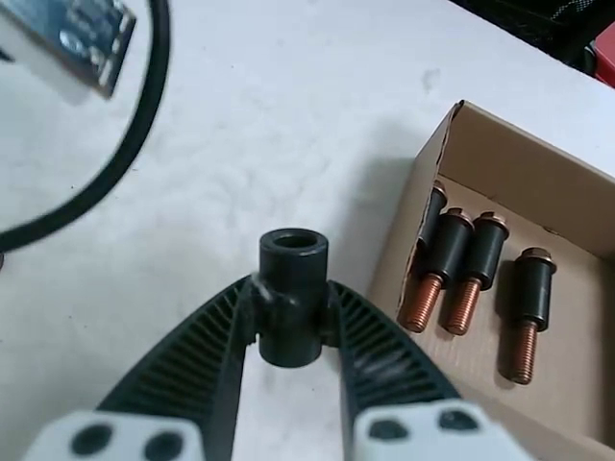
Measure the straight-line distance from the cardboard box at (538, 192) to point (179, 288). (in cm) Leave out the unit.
19.5

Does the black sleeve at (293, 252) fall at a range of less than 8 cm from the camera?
Nope

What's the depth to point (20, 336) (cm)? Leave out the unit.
16.0

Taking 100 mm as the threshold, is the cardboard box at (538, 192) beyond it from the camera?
Yep

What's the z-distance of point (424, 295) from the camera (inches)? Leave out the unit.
8.0

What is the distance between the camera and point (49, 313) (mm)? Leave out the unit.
167

